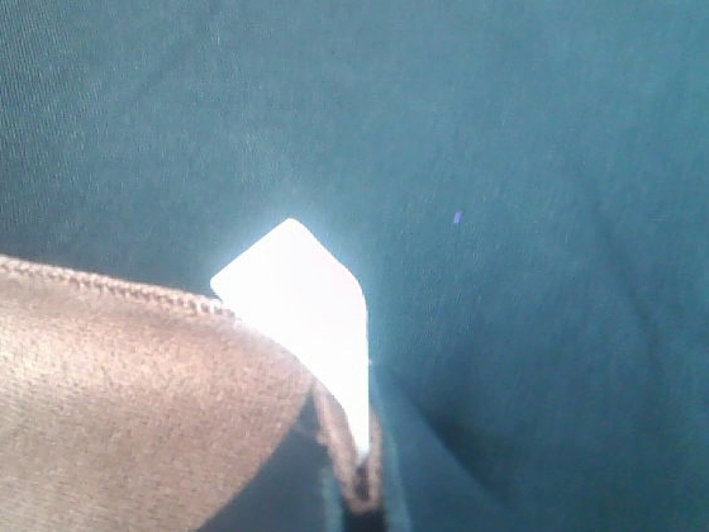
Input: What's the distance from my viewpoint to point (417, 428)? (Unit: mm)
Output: 93 mm.
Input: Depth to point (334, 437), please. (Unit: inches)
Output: 3.6 in.
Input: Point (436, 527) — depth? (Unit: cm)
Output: 6.9 cm.
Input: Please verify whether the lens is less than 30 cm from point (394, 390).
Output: Yes.
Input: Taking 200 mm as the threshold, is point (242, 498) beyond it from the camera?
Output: No.
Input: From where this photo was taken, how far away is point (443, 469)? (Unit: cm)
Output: 8.2 cm.
